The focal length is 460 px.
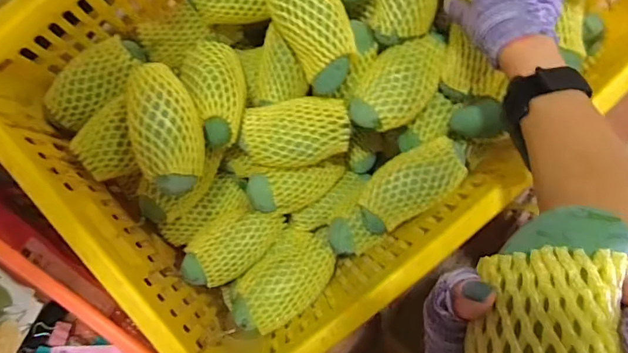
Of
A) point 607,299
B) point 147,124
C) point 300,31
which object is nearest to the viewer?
point 607,299

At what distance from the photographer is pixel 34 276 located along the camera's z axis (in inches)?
18.63

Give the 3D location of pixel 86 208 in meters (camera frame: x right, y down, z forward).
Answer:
(-0.223, 0.031, 0.444)

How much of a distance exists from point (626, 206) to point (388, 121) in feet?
0.808

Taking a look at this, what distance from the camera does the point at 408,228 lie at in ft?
1.683

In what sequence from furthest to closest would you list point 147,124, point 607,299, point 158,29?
point 158,29
point 147,124
point 607,299

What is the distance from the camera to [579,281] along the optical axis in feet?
0.589

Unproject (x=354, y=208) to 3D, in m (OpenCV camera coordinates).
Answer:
(0.047, 0.037, 0.532)

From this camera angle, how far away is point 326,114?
48.9 cm

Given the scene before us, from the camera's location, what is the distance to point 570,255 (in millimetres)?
182

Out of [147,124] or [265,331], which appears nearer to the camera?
[147,124]

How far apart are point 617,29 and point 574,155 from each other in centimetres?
31.7

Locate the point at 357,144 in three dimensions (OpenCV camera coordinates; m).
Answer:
(0.056, -0.042, 0.597)

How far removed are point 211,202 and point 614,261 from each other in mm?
438

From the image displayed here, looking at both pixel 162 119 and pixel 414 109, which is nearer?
pixel 162 119

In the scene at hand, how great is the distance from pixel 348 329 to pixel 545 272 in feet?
0.856

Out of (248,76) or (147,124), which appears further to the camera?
(248,76)

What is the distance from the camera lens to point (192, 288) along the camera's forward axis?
1.768ft

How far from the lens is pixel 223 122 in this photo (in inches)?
18.58

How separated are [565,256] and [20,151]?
439 millimetres

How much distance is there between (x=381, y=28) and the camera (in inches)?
19.62

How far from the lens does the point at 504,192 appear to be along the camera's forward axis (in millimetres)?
426

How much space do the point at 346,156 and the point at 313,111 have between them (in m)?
0.118
